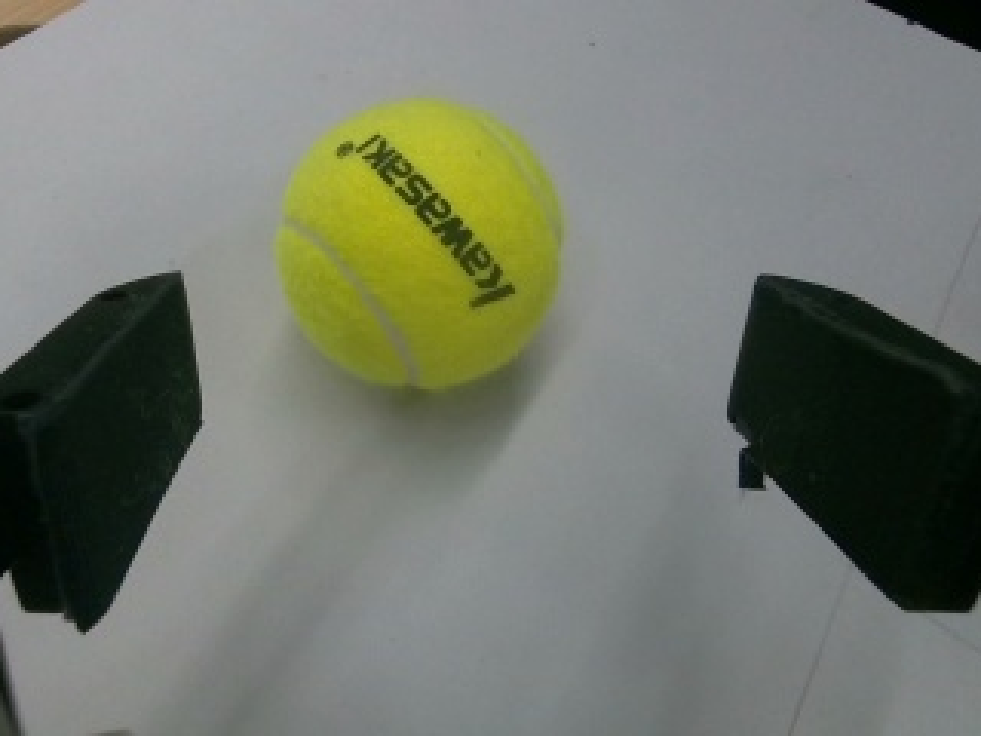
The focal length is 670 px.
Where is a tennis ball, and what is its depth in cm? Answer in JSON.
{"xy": [418, 240], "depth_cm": 12.7}
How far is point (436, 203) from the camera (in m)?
0.128
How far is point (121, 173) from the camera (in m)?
0.201
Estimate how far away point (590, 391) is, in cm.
18.2
